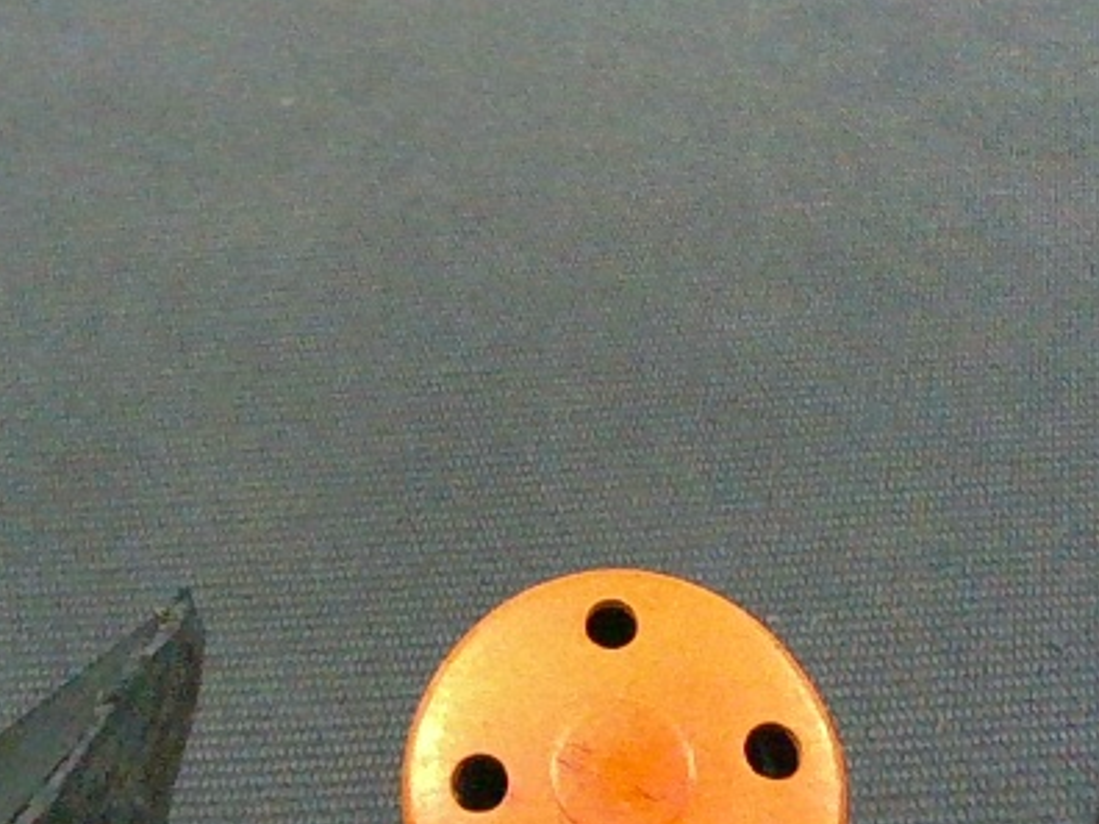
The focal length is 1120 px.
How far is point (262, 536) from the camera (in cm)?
22.4
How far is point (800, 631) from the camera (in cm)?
20.3
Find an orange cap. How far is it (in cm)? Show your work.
Pixel: (625, 794)
Edges: (406, 807), (845, 799)
Apparent size = √((845 − 406)² + (807 − 799)²) = 439 px
Real size ≈ 4.2 cm
Distance = focal length × real size ÷ apparent size = 1120 × 4.2 ÷ 439 = 10.7 cm
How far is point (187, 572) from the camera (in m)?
0.22
